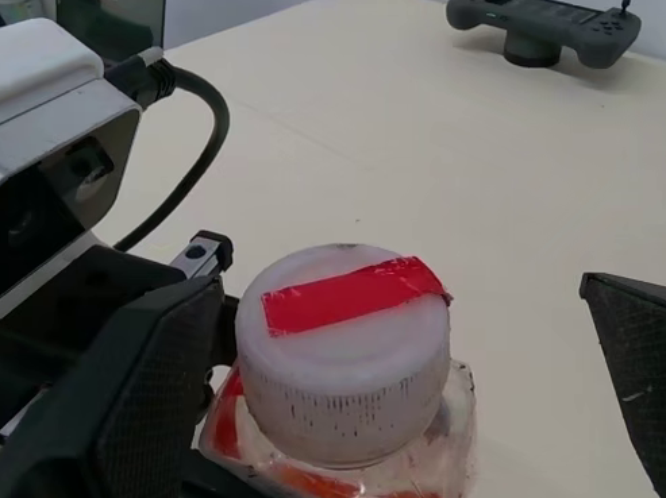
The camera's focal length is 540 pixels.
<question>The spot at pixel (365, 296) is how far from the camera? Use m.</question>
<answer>0.107 m</answer>
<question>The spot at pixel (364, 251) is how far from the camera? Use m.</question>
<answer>0.115 m</answer>
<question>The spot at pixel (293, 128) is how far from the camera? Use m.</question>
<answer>0.514 m</answer>
